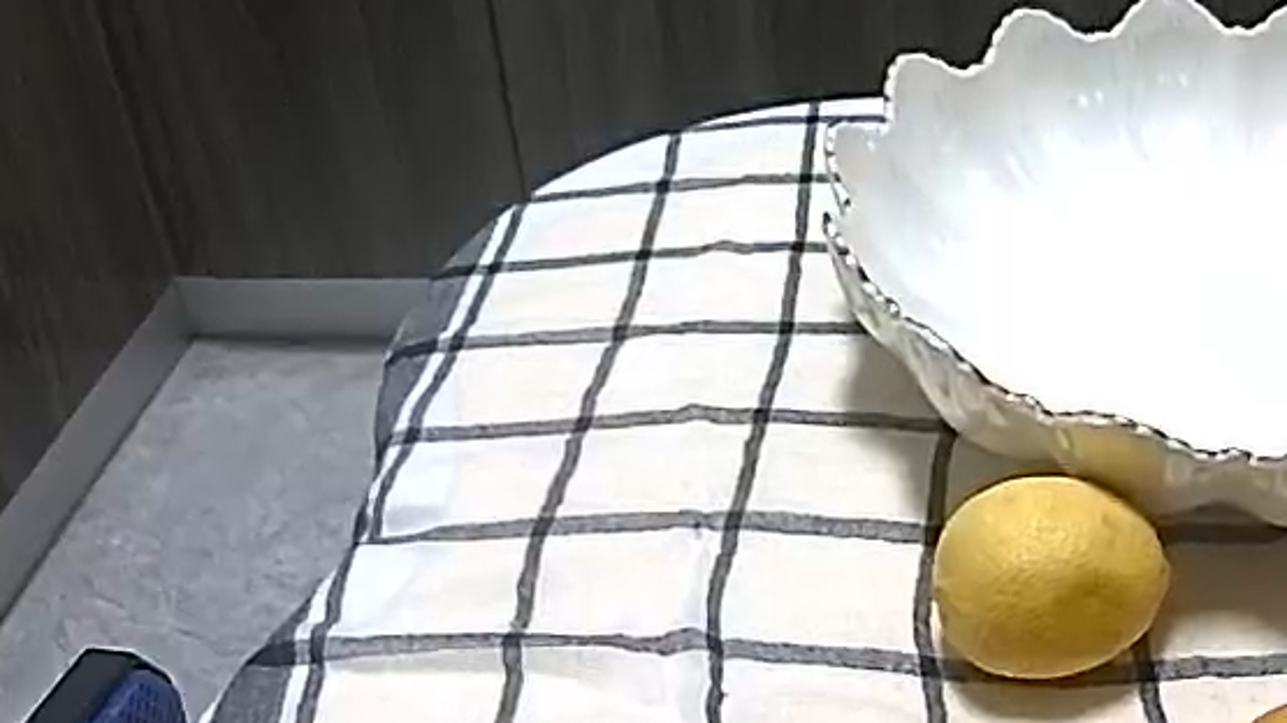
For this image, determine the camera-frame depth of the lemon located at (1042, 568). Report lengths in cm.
34.7 centimetres from the camera.

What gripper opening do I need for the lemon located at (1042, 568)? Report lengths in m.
roughly 0.062 metres

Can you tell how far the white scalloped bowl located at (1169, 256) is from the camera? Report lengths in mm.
538 millimetres or so.

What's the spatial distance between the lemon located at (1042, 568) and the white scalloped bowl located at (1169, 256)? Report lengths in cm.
That's roughly 22.4 centimetres.

